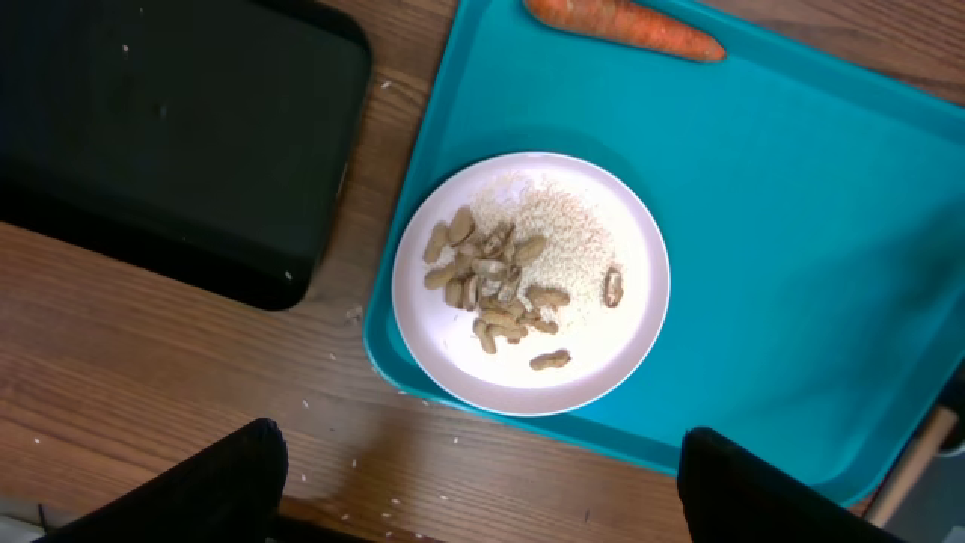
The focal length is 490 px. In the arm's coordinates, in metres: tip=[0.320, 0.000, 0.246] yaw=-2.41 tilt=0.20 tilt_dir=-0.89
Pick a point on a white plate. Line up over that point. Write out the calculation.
White plate: pixel (493, 382)
Where the gripper would land: (480, 231)
Gap right in the image ~ 0.011 m
Gap up in the image ~ -0.113 m
Image right, in the arm's axes = (cos(yaw), sin(yaw)) = (cos(-2.41), sin(-2.41)) = (-0.744, -0.668)
Image up, in the arm's axes = (-sin(yaw), cos(yaw)) = (0.668, -0.744)
Move = gap right * image right + gap up * image up = 0.011 * (-0.744, -0.668) + (-0.113) * (0.668, -0.744) = (-0.084, 0.077) m
Target = tip + move = (0.320, 0.000) + (-0.084, 0.077) = (0.236, 0.077) m
Distance to move = sqrt((-0.084)**2 + 0.077**2) = 0.114 m
Lined up to begin with (within 0.02 m)? 0.114 >= 0.02, so no
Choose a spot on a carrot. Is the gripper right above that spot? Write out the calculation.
Carrot: pixel (618, 21)
Where the gripper would land: (480, 231)
Gap right in the image ~ 0.080 m
Gap up in the image ~ 0.126 m
Image right, in the arm's axes = (cos(yaw), sin(yaw)) = (cos(-2.41), sin(-2.41)) = (-0.744, -0.668)
Image up, in the arm's axes = (-sin(yaw), cos(yaw)) = (0.668, -0.744)
Move = gap right * image right + gap up * image up = 0.080 * (-0.744, -0.668) + 0.126 * (0.668, -0.744) = (0.025, -0.147) m
Target = tip + move = (0.320, 0.000) + (0.025, -0.147) = (0.345, -0.147) m
Distance to move = sqrt(0.025**2 + (-0.147)**2) = 0.149 m
Lined up (within 0.02 m)? 0.149 >= 0.02, so no
